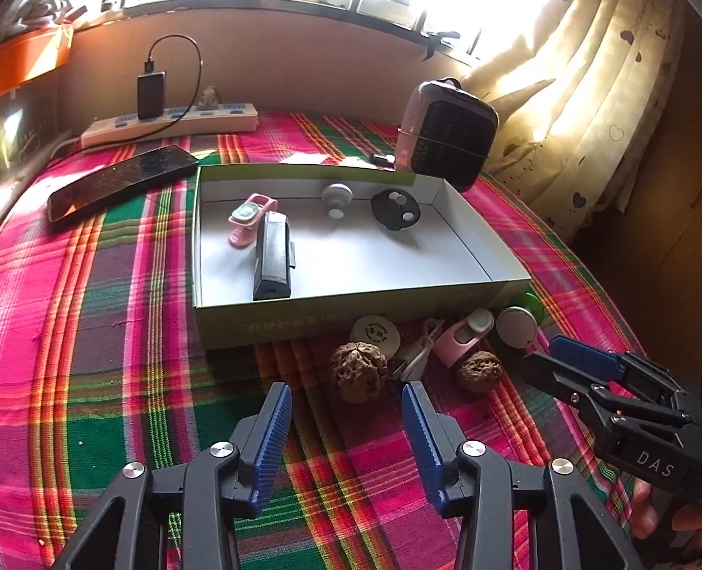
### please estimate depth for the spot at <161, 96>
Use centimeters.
29.4

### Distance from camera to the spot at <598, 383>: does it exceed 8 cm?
Yep

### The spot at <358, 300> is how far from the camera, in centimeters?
15.7

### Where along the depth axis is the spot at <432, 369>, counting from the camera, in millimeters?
178

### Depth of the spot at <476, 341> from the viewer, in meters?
0.175

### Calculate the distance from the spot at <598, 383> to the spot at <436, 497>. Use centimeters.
11.0

